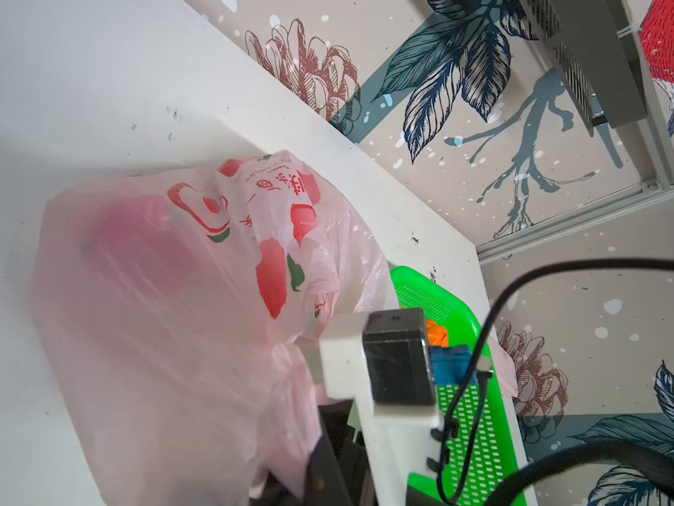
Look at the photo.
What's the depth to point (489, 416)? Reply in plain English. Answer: From where the picture was taken, point (489, 416) is about 0.507 m away.
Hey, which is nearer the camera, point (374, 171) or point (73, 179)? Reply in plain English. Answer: In the depth comparison of point (374, 171) and point (73, 179), the closer one is point (73, 179).
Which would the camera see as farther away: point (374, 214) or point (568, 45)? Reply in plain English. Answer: For point (374, 214) versus point (568, 45), the deeper object is point (374, 214).
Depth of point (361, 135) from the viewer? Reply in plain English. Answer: Along the camera's viewing axis, point (361, 135) is 0.694 m out.
